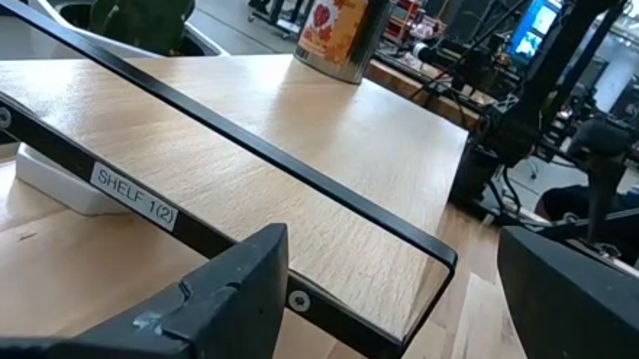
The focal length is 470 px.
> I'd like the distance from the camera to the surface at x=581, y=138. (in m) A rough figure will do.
Approx. 0.41 metres.
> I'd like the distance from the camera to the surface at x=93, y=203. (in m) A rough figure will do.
Approx. 0.37 metres.
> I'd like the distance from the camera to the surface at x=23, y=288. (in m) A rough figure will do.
Approx. 0.30 metres.
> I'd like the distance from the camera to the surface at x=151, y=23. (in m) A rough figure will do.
Approx. 0.34 metres.
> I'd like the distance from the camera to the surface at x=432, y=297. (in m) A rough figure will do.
Approx. 0.16 metres.
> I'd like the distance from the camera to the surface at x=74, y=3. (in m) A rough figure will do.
Approx. 0.35 metres.
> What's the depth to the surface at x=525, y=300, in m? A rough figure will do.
Approx. 0.09 metres.
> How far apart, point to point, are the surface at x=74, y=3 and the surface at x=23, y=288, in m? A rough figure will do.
Approx. 0.20 metres.
